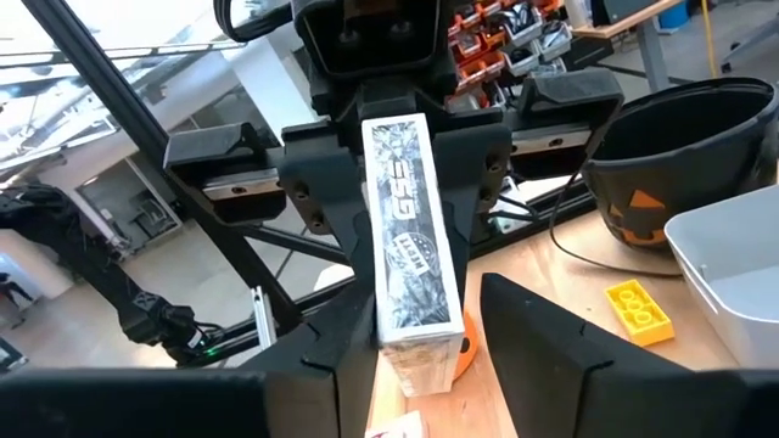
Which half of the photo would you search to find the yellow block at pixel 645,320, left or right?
right
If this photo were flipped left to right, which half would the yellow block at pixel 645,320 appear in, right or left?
left
